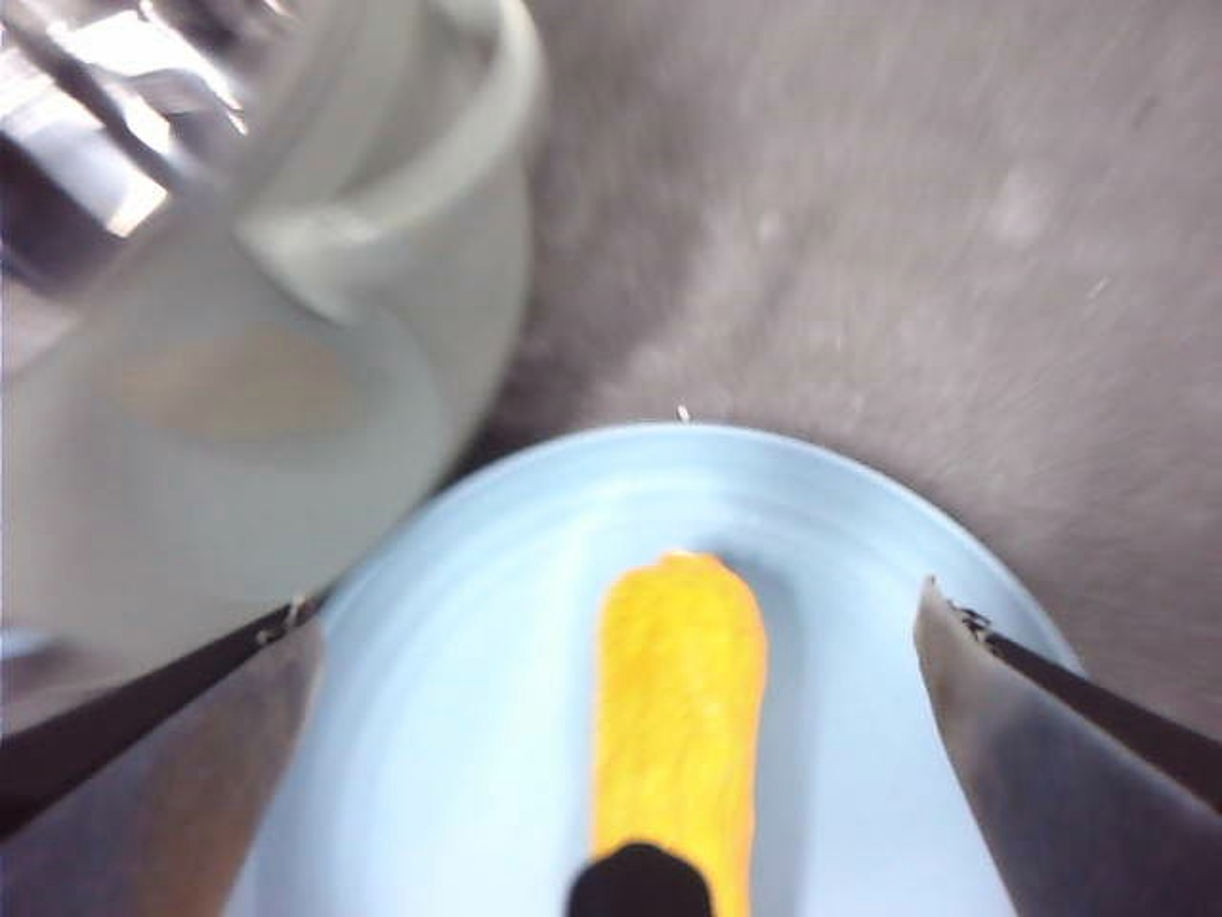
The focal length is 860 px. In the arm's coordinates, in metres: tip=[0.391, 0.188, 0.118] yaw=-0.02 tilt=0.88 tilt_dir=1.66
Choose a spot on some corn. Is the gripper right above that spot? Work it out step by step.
Corn: pixel (678, 709)
Spot straight below the gripper: (663, 717)
Gap right in the image: about 0.003 m
Gap up in the image: about 0.002 m
Image right, in the arm's axes = (cos(yaw), sin(yaw)) = (cos(-0.02), sin(-0.02)) = (1.000, -0.020)
Image up, in the arm's axes = (-sin(yaw), cos(yaw)) = (0.020, 1.000)
Move = gap right * image right + gap up * image up = 0.003 * (1.000, -0.020) + 0.002 * (0.020, 1.000) = (0.003, 0.002) m
New position = tip + move = (0.391, 0.188) + (0.003, 0.002) = (0.394, 0.190) m
Distance to move = sqrt(0.003^2 + 0.002^2) = 0.004 m
Lined up (within 0.02 m)? 0.004 < 0.02, so yes
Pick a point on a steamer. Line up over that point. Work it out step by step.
Steamer: pixel (289, 383)
Spot straight below the gripper: (663, 717)
Gap right in the image: about -0.071 m
Gap up in the image: about 0.056 m
Image right, in the arm's axes = (cos(yaw), sin(yaw)) = (cos(-0.02), sin(-0.02)) = (1.000, -0.020)
Image up, in the arm's axes = (-sin(yaw), cos(yaw)) = (0.020, 1.000)
Move = gap right * image right + gap up * image up = -0.071 * (1.000, -0.020) + 0.056 * (0.020, 1.000) = (-0.070, 0.057) m
New position = tip + move = (0.391, 0.188) + (-0.070, 0.057) = (0.321, 0.245) m
Distance to move = sqrt((-0.070)^2 + 0.057^2) = 0.090 m
Lined up already (within 0.02 m)? 0.090 >= 0.02, so no
